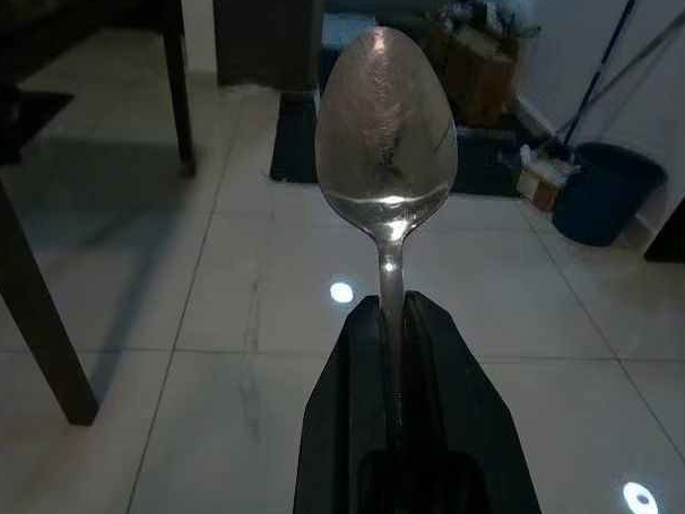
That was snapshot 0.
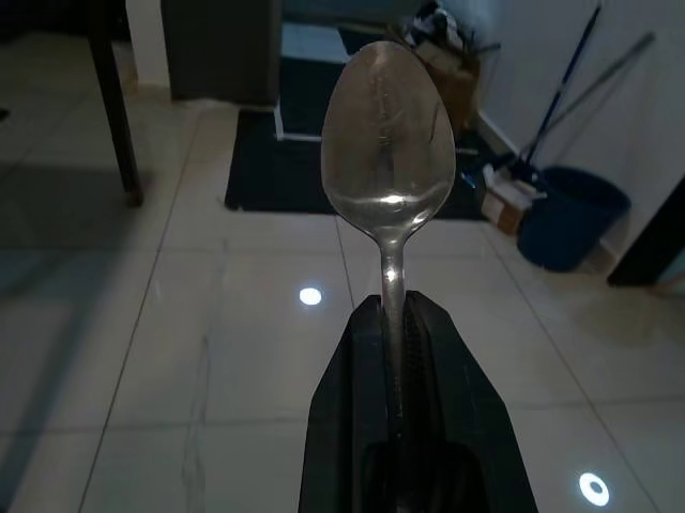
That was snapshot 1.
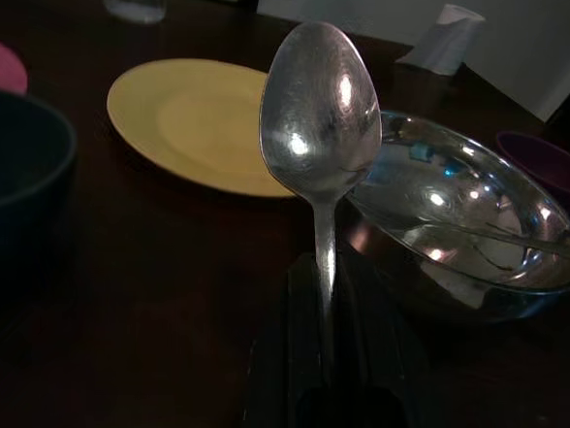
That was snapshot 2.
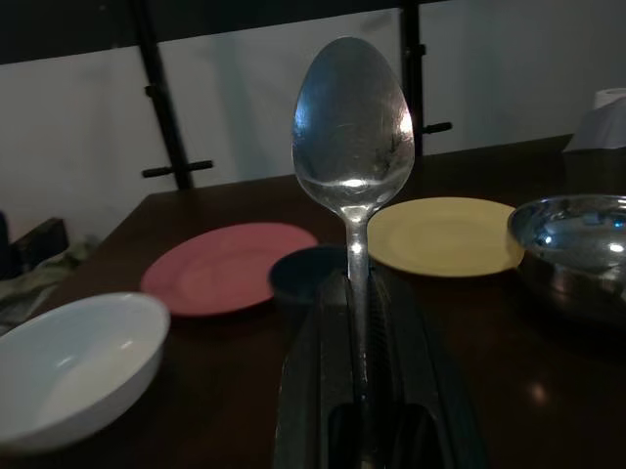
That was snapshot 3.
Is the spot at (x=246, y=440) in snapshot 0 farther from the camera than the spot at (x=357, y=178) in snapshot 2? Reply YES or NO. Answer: YES
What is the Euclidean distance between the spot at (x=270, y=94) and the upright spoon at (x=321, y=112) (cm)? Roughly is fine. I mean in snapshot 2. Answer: 2 cm
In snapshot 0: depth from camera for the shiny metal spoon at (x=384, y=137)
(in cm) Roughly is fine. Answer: 12 cm
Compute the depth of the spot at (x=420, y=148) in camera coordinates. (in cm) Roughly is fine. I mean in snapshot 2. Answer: 29 cm
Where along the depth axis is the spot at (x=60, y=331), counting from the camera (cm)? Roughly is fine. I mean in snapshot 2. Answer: 17 cm
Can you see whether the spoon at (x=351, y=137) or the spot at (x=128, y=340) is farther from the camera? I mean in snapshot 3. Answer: the spot at (x=128, y=340)
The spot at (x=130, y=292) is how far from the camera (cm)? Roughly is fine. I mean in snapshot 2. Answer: 19 cm
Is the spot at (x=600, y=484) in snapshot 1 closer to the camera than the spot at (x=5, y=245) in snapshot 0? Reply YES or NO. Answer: NO
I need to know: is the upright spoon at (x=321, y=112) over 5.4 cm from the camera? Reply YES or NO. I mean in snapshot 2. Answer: YES
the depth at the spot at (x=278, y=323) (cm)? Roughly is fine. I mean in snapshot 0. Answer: 111 cm
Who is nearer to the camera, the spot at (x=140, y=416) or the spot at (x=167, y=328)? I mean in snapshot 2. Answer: the spot at (x=140, y=416)
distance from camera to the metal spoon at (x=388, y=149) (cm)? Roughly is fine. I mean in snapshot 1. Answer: 12 cm
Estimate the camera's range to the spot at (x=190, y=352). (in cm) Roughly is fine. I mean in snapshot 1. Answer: 99 cm
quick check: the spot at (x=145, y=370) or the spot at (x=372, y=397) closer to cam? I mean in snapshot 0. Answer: the spot at (x=372, y=397)
